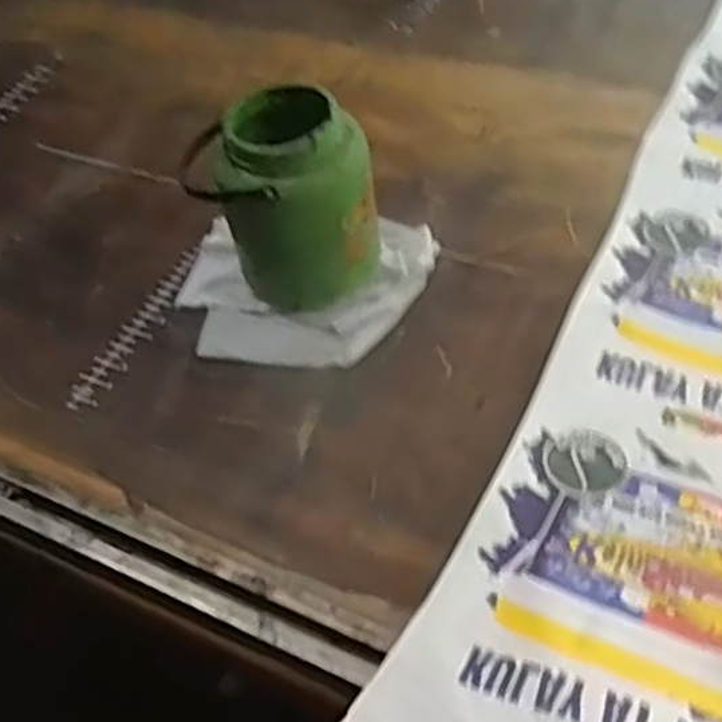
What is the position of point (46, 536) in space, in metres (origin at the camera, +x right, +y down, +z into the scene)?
(-0.303, 0.169, 0.841)

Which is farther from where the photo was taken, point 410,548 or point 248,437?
point 248,437

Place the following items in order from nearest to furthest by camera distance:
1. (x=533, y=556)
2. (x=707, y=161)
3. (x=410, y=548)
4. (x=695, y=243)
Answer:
(x=533, y=556), (x=410, y=548), (x=695, y=243), (x=707, y=161)

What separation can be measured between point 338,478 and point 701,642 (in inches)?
14.09

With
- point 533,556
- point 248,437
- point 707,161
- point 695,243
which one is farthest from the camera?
point 707,161

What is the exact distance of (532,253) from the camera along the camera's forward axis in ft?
3.46

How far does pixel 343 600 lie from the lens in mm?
763

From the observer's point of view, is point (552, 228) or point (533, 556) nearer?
point (533, 556)

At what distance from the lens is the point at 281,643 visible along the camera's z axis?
74.0 cm

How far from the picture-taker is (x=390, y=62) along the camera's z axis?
134.1 centimetres

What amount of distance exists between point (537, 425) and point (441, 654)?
264mm

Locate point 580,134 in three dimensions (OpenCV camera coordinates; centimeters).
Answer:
(30.4, -31.4, 120.1)

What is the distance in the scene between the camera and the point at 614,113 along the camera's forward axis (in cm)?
121.6

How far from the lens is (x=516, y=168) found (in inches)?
46.32

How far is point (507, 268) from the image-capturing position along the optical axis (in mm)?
1039

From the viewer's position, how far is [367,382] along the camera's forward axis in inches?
36.78

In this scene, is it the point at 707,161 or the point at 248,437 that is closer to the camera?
the point at 248,437

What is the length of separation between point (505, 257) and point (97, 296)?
51.5 cm

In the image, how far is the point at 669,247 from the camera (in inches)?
39.28

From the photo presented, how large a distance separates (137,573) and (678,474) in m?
0.50

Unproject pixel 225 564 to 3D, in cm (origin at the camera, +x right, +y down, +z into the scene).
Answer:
(-12.2, 18.3, 79.0)

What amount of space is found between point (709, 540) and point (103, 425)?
609 millimetres

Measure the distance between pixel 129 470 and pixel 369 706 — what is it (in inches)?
15.10
